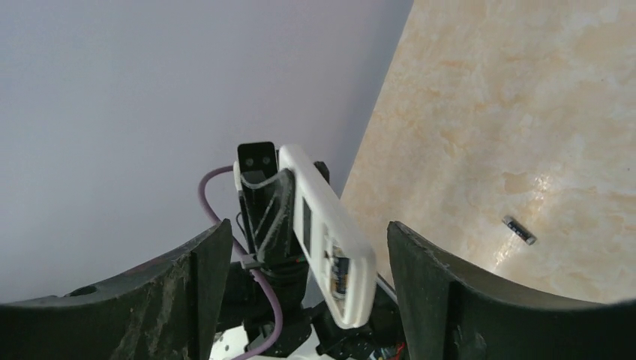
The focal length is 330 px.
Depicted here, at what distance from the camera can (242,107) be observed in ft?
1.97

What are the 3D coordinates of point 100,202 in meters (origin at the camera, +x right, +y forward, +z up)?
(-0.376, 0.554, -0.034)

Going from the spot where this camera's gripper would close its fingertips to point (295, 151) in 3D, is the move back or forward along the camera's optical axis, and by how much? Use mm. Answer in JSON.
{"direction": "forward", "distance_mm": 79}

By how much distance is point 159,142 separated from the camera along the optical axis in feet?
1.83

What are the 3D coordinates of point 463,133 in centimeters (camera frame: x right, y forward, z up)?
(21.7, 48.3, 7.3)

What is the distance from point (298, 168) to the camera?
0.21 meters

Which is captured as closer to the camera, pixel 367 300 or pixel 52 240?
pixel 367 300

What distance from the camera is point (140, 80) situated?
1.673 feet

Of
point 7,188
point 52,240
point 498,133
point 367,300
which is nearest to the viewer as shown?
point 367,300

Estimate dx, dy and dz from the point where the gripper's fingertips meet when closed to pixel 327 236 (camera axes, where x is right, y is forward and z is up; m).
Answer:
(0.009, 0.021, -0.008)

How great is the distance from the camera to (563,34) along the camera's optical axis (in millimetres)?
385

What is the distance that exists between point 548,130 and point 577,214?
105 mm

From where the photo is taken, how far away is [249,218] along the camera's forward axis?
0.28 meters

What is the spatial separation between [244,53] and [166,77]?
0.14m

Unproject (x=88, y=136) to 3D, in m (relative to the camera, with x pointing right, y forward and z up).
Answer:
(-0.364, 0.508, 0.072)

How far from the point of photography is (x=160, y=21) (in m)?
0.49

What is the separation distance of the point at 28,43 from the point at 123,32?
0.381ft

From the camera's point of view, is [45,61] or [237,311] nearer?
[237,311]

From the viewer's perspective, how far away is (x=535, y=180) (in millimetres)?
391

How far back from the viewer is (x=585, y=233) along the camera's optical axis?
0.34 m

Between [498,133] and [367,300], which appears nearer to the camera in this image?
[367,300]

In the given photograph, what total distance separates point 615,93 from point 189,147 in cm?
59.9

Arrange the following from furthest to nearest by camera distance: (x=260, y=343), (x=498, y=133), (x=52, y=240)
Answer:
(x=52, y=240)
(x=498, y=133)
(x=260, y=343)

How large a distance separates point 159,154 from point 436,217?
0.48 m

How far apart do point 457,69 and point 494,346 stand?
20.71 inches

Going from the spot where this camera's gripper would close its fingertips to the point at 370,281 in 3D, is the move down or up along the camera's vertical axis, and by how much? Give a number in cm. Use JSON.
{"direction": "down", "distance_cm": 2.6}

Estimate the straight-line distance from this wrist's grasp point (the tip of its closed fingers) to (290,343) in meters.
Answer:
0.28
